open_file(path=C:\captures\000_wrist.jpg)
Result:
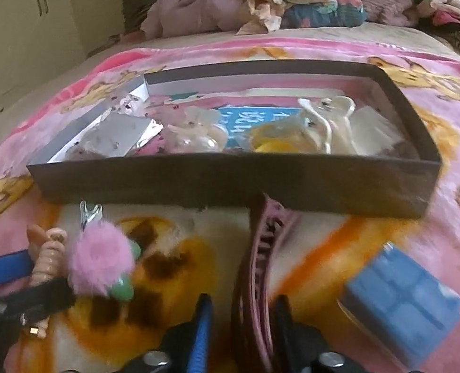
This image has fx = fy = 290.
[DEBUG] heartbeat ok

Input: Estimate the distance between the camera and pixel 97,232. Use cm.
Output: 12.6
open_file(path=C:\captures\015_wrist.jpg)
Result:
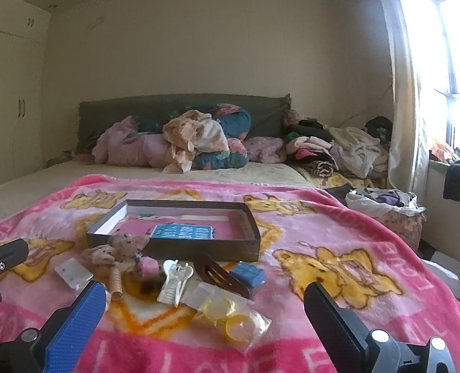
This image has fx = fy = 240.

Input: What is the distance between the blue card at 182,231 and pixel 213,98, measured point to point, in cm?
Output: 200.7
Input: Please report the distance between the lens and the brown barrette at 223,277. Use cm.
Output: 30.5
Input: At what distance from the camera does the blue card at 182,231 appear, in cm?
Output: 48.1
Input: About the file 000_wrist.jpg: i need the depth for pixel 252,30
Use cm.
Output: 95.5
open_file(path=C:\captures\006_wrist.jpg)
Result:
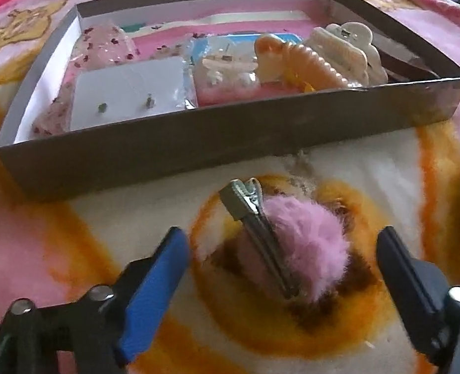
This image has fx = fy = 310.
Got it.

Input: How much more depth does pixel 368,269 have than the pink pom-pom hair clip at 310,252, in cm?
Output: 2.7
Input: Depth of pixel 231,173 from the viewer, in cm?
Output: 15.4
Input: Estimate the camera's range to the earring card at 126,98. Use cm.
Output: 14.6
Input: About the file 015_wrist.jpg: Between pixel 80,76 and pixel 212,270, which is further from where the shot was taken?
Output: pixel 80,76
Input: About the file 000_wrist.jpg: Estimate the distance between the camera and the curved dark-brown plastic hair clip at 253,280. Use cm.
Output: 9.7
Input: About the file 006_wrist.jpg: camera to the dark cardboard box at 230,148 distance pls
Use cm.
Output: 15.0
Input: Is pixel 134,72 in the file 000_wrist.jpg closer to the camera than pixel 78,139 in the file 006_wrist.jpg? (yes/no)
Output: no
